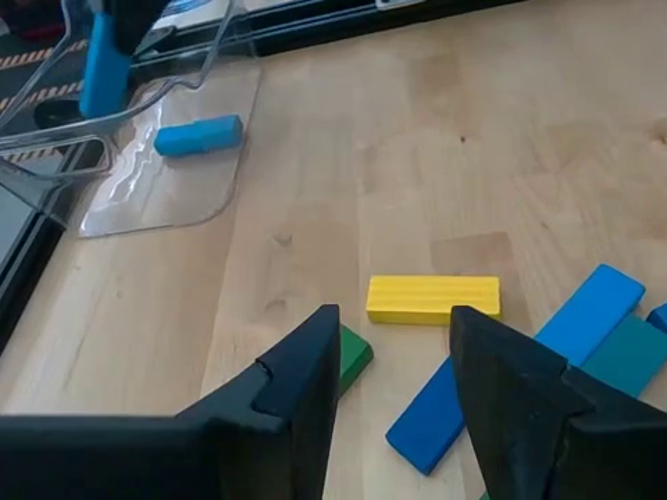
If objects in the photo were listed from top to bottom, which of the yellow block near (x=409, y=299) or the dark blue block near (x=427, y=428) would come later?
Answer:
the dark blue block
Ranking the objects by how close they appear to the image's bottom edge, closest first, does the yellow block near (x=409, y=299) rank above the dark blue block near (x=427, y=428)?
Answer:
no
